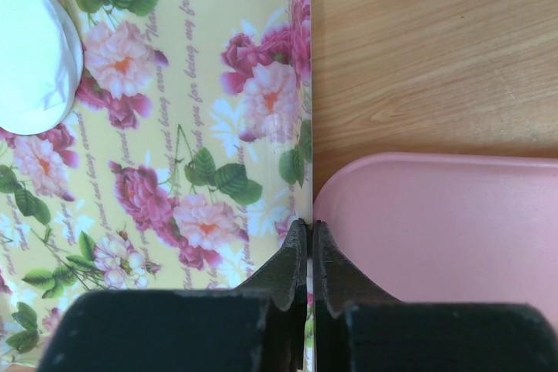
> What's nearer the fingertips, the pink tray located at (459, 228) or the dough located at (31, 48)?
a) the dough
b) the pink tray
b
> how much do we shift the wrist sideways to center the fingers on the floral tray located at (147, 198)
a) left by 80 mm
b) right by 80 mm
a
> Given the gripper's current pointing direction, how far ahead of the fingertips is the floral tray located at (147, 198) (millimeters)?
19 mm
